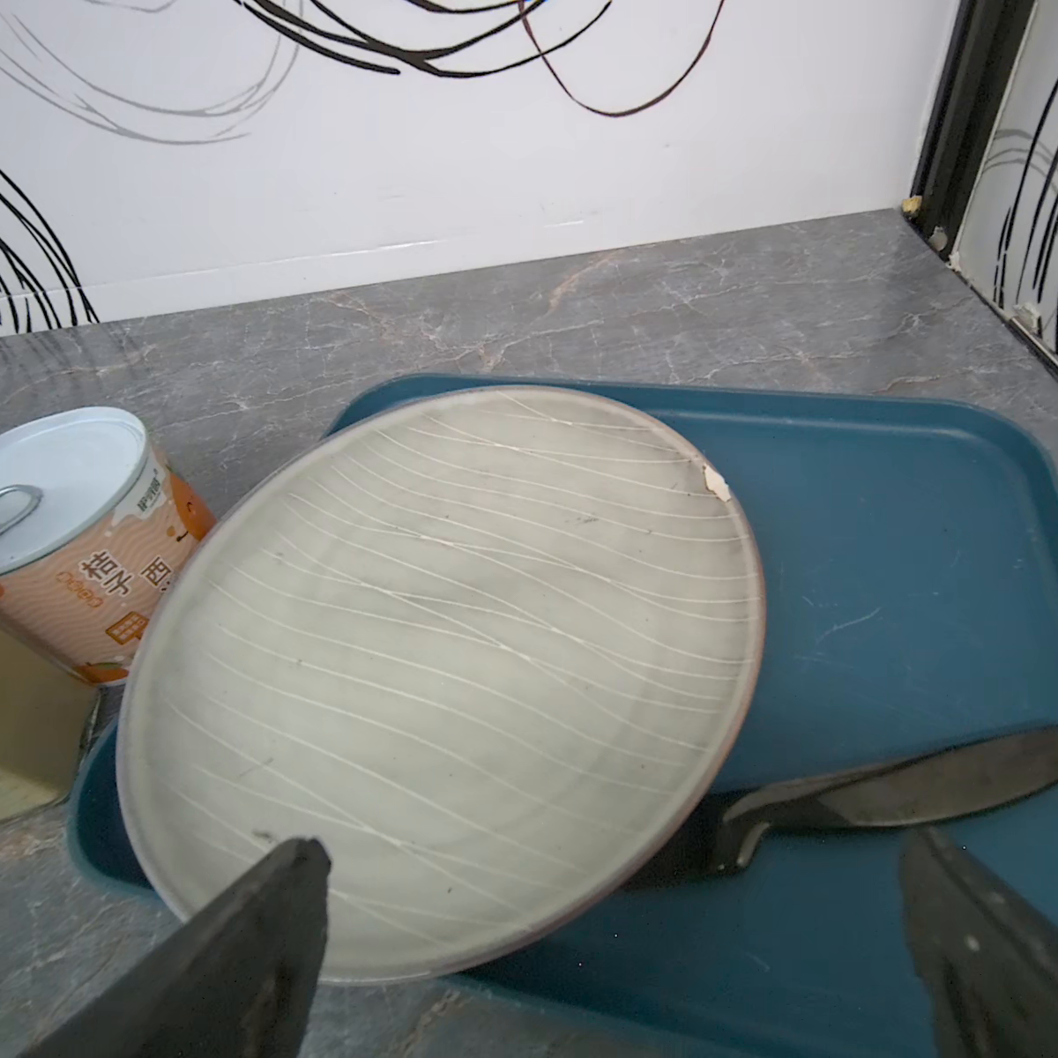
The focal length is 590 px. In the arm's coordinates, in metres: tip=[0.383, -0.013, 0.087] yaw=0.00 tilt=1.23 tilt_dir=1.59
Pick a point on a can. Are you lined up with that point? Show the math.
Can: pixel (76, 523)
Spot straight below the gripper: (632, 962)
Offset right in the image ≈ -0.170 m
Offset up in the image ≈ 0.097 m
Image right, in the arm's axes = (cos(yaw), sin(yaw)) = (cos(0.00), sin(0.00)) = (1.000, 0.000)
Image up, in the arm's axes = (-sin(yaw), cos(yaw)) = (0.000, 1.000)
Move = offset right * image right + offset up * image up = -0.170 * (1.000, 0.000) + 0.097 * (0.000, 1.000) = (-0.170, 0.097) m
Target = tip + move = (0.383, -0.013) + (-0.170, 0.097) = (0.213, 0.084) m
Length of the move = sqrt((-0.170)^2 + 0.097^2) = 0.196 m
Lined up (within 0.02 m)? 0.196 >= 0.02, so no
